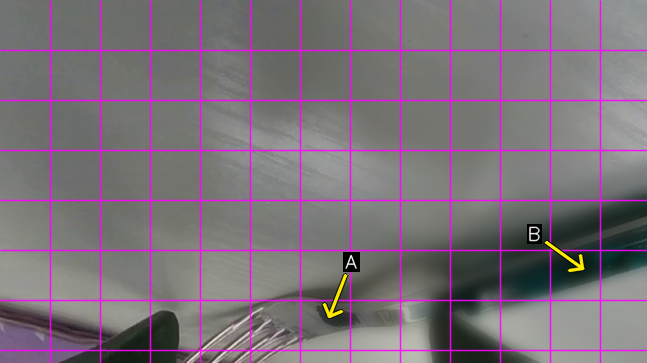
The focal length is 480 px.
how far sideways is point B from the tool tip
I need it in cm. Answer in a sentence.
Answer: The left/right gap between the gripper fingers and point B measures 7.1 centimeters to the right.
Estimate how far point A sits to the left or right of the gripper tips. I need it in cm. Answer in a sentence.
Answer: The TCP must translate sideways to align with point A, by 0.8 centimeters to the right.
